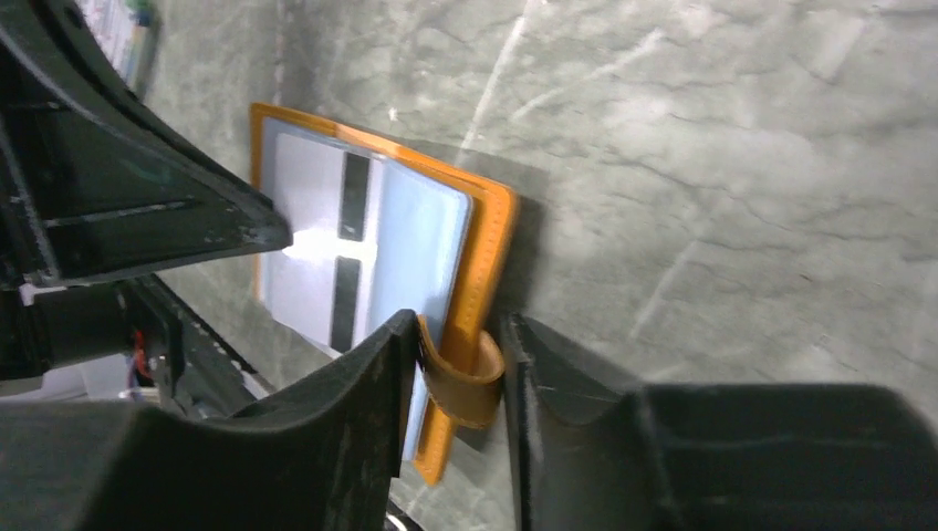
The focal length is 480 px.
Give me the depth of the orange card holder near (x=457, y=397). (in inches) Format: JSON
=> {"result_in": 5.4}
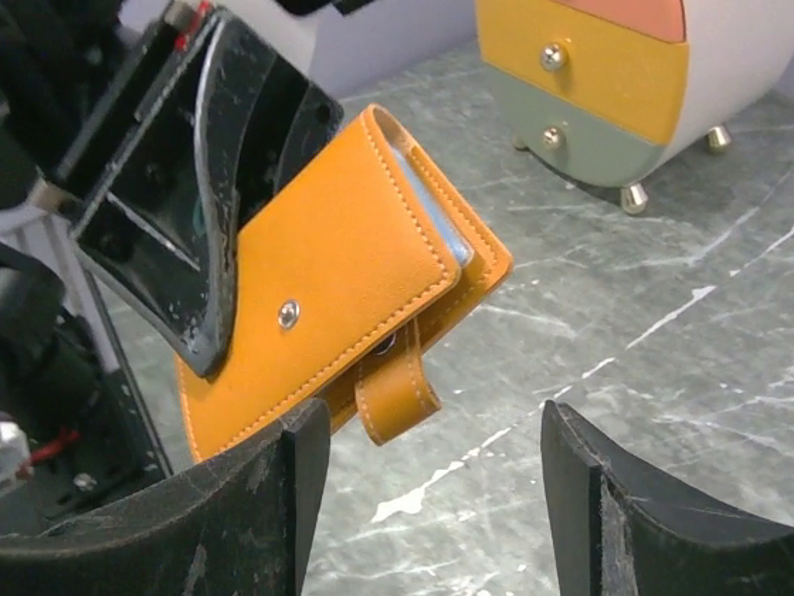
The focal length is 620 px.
Give me the depth of the orange-tan leather-like folding card holder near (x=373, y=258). (in inches) Format: JSON
=> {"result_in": 6.7}
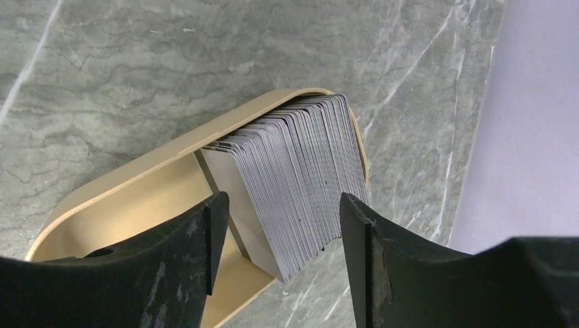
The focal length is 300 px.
Give me the depth of the tan tray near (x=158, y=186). (in inches) Format: JSON
=> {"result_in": 6.9}
